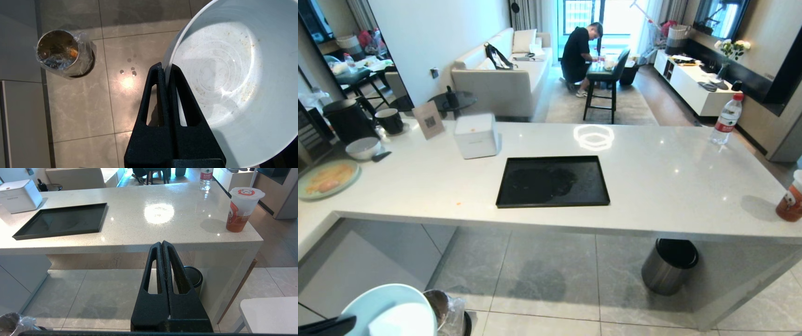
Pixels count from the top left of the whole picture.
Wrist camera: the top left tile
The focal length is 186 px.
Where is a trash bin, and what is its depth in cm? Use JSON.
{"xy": [61, 53], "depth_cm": 96.5}
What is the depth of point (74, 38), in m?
0.845
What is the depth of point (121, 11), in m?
1.186
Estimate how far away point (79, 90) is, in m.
1.138
